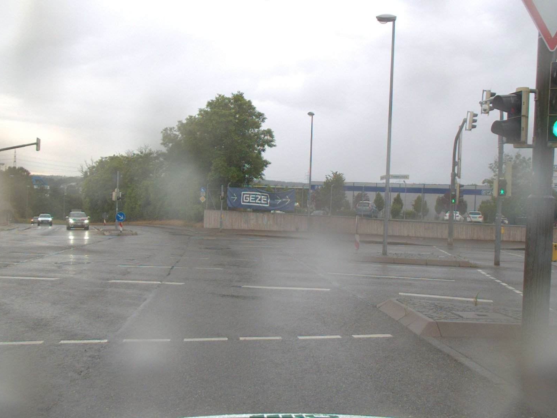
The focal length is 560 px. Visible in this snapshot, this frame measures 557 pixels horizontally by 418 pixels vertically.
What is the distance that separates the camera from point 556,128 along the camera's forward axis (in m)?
6.01

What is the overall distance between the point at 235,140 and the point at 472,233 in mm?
21346

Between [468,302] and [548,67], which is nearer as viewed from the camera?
[548,67]

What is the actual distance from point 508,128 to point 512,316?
2845 mm

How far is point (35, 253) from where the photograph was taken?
20.1m

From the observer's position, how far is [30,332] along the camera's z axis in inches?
276

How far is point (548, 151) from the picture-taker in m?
6.23

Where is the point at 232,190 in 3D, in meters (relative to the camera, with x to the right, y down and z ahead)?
(-3.70, -1.39, 44.88)

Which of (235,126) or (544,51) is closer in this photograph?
(544,51)

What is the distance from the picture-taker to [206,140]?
4947 centimetres

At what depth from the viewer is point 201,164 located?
51.5m

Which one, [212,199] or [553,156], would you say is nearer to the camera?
[553,156]

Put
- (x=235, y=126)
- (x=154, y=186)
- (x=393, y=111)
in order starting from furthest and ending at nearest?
1. (x=154, y=186)
2. (x=235, y=126)
3. (x=393, y=111)

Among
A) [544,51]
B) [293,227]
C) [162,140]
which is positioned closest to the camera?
[544,51]

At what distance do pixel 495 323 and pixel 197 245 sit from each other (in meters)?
19.1

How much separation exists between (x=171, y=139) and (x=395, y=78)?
4090 centimetres

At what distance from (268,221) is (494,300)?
105ft

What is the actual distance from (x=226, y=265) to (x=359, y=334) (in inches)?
362

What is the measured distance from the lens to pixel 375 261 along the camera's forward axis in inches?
724

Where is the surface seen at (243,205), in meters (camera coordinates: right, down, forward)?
(-2.78, -0.26, 43.95)

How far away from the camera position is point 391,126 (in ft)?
65.0

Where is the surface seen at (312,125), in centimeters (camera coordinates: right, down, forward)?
(233, -554, 3916)

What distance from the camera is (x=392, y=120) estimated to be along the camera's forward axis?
19.8 m
